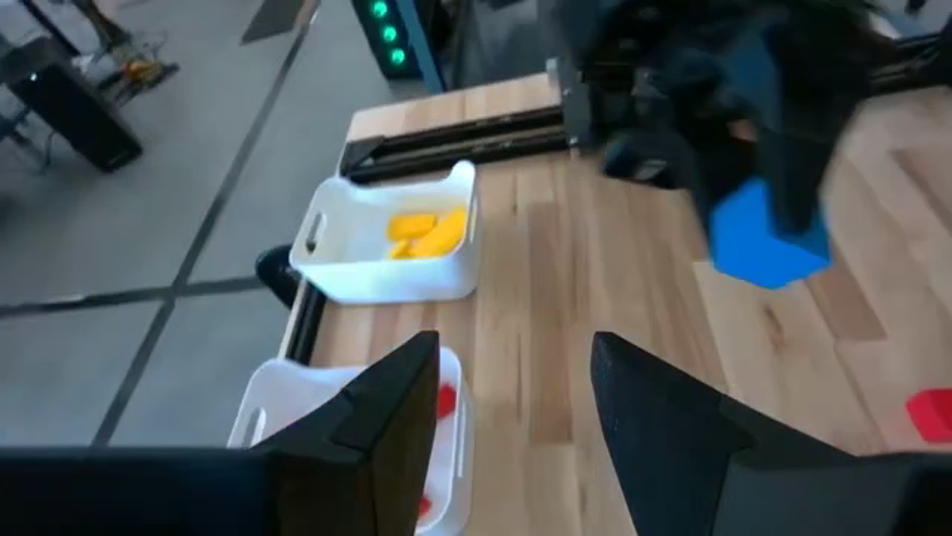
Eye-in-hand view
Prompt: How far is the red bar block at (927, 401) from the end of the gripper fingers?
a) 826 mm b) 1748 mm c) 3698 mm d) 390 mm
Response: d)

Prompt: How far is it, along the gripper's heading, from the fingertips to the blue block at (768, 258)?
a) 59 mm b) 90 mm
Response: b)

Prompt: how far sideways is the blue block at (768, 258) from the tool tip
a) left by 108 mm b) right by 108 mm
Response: b)

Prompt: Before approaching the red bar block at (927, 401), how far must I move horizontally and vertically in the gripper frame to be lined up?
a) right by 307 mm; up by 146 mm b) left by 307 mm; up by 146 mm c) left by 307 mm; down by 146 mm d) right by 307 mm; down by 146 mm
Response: d)

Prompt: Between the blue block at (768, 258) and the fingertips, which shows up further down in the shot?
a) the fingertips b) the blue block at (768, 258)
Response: a)

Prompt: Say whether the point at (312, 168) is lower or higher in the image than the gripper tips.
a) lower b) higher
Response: b)

